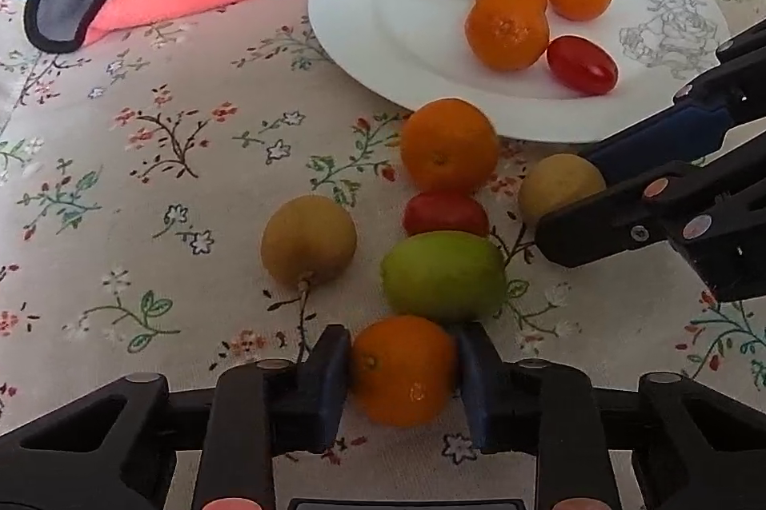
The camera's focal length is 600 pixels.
The tomato at x=583, y=66 is where the orange at x=400, y=359 has to end up. Which way does it move, left or right?
A. left B. right
-> B
Is the white plate at x=396, y=30 to the left or right of the tomato at x=583, y=66 in the image?
A. left B. right
-> A
The orange at x=400, y=359 is where the tomato at x=583, y=66 needs to go. Does it have to move closer to the camera or farther from the camera?
A. closer B. farther
-> A
Can you tell whether the white plate at x=396, y=30 is farther from the camera or closer to it than the orange at x=400, y=359?
A. farther B. closer
-> A
In the image, does the orange at x=400, y=359 appear up or down from the white plate at x=396, y=30?
A. up B. down
-> B
